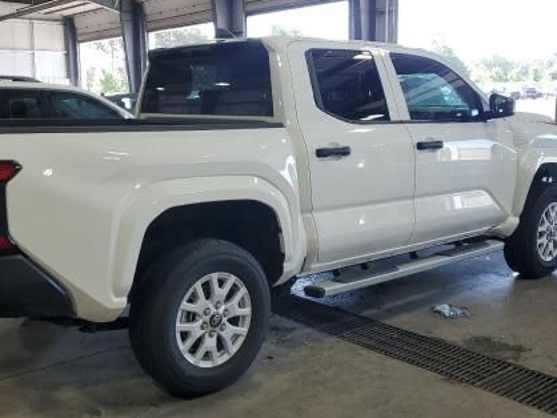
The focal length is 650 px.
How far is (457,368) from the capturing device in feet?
11.8

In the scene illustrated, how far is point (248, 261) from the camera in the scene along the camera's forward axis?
10.6 ft

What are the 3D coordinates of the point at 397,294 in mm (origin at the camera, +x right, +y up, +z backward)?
(875, -635, -4919)

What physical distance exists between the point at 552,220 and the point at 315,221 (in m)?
2.67

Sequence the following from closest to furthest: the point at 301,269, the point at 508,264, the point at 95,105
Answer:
the point at 301,269 → the point at 508,264 → the point at 95,105

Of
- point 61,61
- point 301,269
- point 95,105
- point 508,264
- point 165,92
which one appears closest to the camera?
point 301,269

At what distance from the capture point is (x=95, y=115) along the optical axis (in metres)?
7.01

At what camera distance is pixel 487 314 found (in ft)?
14.8

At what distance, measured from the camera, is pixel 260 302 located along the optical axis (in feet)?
10.9

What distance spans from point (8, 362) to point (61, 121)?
1454mm

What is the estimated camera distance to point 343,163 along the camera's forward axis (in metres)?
3.67

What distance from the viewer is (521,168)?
198 inches

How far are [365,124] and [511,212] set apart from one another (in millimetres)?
1765

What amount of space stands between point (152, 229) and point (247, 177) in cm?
53

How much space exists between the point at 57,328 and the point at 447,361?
2371mm

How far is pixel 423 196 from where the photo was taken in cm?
425

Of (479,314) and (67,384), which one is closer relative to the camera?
(67,384)

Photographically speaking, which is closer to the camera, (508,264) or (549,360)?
(549,360)

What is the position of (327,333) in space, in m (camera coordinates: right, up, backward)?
(0.30, -0.78, -4.11)

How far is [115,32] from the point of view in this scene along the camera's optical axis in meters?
23.0

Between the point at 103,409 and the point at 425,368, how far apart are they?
171 centimetres

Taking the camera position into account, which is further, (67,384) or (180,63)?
(180,63)

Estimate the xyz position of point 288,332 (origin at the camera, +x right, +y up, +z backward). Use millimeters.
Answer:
(60, -774, -4125)
